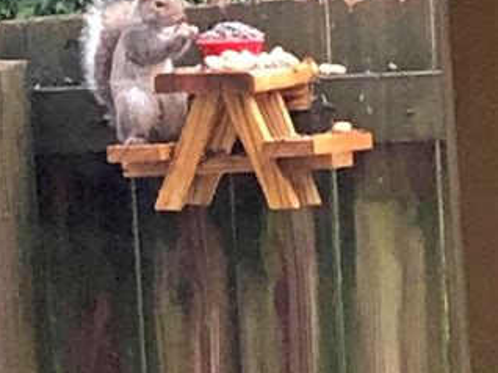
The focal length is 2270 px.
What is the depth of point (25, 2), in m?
3.233
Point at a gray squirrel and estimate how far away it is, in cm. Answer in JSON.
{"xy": [137, 60], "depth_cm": 315.7}
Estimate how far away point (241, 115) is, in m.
3.111
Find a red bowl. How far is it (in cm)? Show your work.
Pixel: (229, 44)
Endpoints: (198, 44), (263, 43)
Size in the image = sqrt((263 - 198)^2 + (44 - 43)^2) = 65 px
Real size ≈ 9.1 cm
Distance = focal length * real size / size in the image = 2270 * 9.1 / 65 = 317.8 cm
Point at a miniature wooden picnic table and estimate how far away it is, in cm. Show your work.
Pixel: (252, 129)
Endpoints: (108, 151), (368, 132)
Size in the image = sqrt((368 - 108)^2 + (151 - 132)^2) = 261 px
Real size ≈ 35.9 cm
Distance = focal length * real size / size in the image = 2270 * 35.9 / 261 = 312.2 cm
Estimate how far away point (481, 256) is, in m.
2.314
